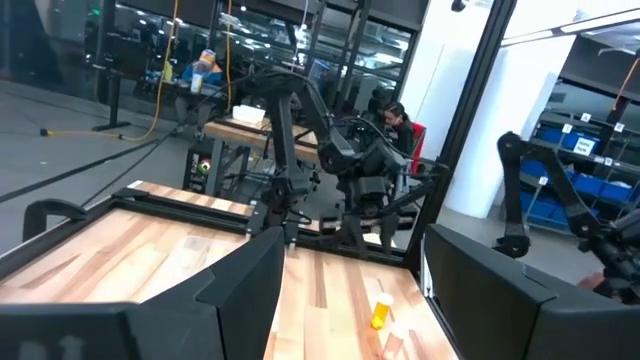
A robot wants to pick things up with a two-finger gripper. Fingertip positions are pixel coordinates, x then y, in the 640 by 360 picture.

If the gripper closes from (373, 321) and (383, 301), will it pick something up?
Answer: Yes

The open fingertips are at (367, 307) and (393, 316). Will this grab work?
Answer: Yes

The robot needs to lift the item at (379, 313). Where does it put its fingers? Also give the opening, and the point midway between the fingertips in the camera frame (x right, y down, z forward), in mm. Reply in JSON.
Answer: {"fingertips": [[370, 306], [391, 318]], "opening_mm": 44, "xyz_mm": [108, 242, 603]}

